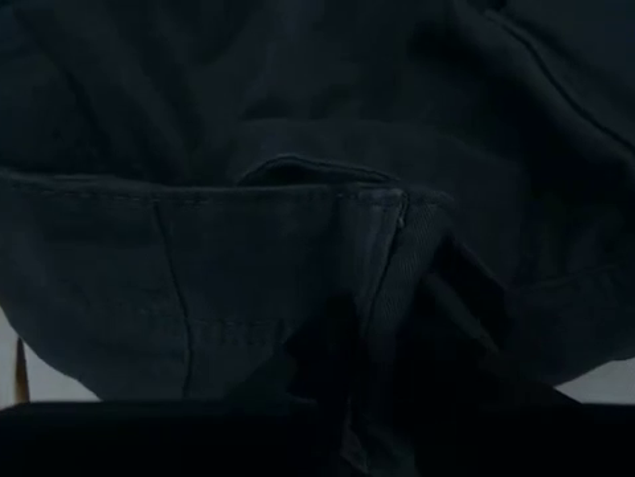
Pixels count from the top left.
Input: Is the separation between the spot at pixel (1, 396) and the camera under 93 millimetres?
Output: No.
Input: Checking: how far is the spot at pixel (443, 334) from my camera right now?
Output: 81 millimetres.
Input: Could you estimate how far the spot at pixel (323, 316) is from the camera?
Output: 91 millimetres.
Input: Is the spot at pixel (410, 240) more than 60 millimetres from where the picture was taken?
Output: Yes.
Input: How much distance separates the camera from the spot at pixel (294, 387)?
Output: 62 millimetres.
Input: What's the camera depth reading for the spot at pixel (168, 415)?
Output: 35 millimetres.
